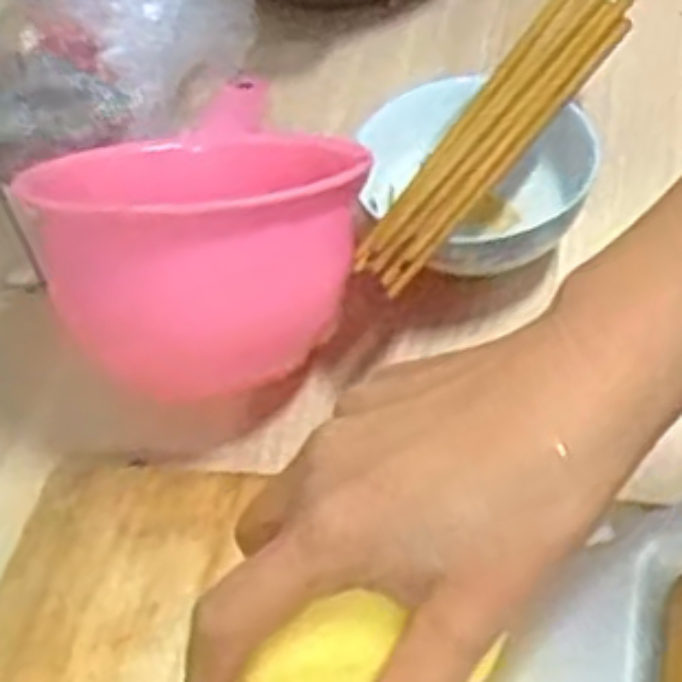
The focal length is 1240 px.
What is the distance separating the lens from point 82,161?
0.613 meters

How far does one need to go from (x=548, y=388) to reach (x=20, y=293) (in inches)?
17.11

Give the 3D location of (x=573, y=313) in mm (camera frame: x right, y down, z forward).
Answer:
(59, -7, 314)

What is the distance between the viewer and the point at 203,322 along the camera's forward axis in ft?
1.792

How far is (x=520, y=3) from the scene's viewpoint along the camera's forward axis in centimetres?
85.1

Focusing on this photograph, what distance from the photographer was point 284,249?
54.4cm

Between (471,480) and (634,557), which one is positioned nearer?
(471,480)

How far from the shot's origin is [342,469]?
33.1 centimetres

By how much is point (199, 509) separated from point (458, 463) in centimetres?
26.8

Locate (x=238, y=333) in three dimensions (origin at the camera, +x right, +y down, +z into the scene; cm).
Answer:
(-4.3, -0.5, 55.6)

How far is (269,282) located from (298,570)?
238mm

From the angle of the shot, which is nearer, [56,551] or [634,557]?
[634,557]

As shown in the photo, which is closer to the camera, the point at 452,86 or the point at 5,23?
the point at 452,86

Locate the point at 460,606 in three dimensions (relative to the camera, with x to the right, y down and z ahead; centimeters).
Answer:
(3.0, 6.4, 31.6)

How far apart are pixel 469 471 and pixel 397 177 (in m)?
0.377

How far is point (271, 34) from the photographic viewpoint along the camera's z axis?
79.1 centimetres

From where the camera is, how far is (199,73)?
2.452 ft

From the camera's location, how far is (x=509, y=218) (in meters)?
0.657

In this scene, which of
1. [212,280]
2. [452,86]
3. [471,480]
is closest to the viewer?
[471,480]

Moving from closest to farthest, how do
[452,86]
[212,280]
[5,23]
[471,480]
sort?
[471,480]
[212,280]
[452,86]
[5,23]

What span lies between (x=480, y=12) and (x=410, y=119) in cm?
21.7

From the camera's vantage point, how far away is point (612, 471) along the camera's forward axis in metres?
0.310

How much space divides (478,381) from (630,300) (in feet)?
0.151
